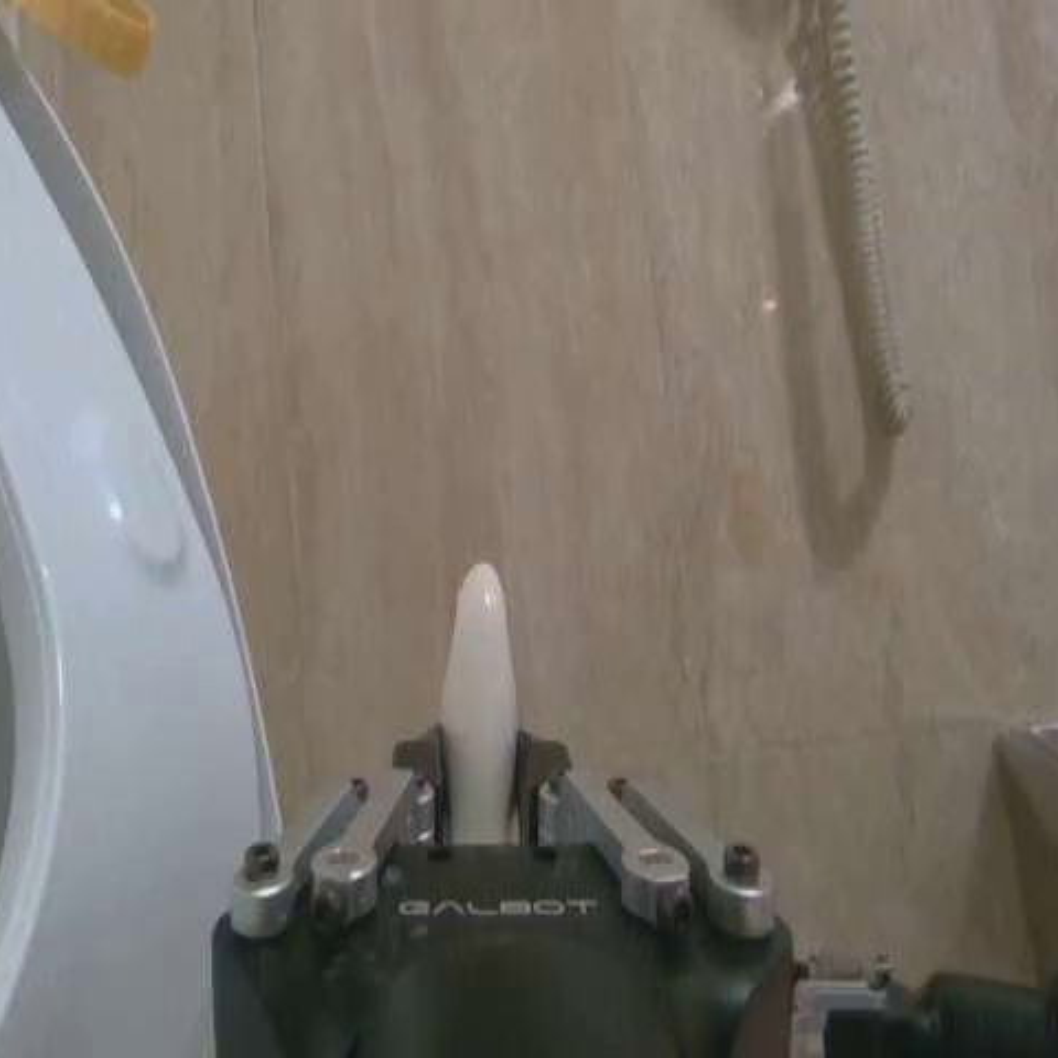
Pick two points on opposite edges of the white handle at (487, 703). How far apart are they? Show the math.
Real size ~ 2.2 cm
Endpoints: (441, 703), (516, 703)
Apparent size = 516 - 441 = 75 px
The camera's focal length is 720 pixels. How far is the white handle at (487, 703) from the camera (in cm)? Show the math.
Distance = focal length * real size / apparent size = 720 * 2.2 / 75 = 21.1 cm
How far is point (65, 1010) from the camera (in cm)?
16.7
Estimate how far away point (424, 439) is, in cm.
56.8
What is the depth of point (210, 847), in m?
0.23
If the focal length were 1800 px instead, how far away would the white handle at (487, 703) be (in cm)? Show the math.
Distance = focal length * real size / apparent size = 1800 * 2.2 / 75 = 52.8 cm
